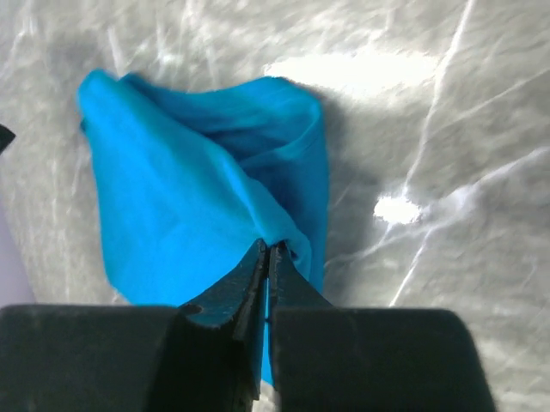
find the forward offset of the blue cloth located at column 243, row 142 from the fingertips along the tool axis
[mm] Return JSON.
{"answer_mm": 86}
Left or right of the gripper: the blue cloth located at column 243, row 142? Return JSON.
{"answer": "left"}
